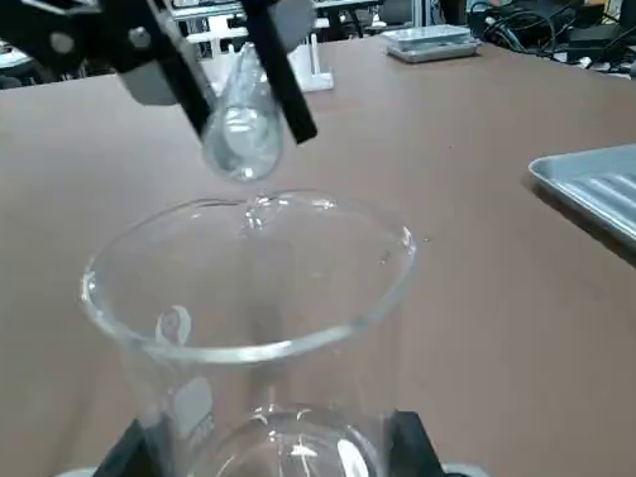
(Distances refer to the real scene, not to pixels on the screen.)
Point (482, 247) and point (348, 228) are 11 centimetres apart.
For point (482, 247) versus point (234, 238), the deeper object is point (482, 247).
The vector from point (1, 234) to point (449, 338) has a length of 37 centimetres.
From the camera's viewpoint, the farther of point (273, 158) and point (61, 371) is point (61, 371).
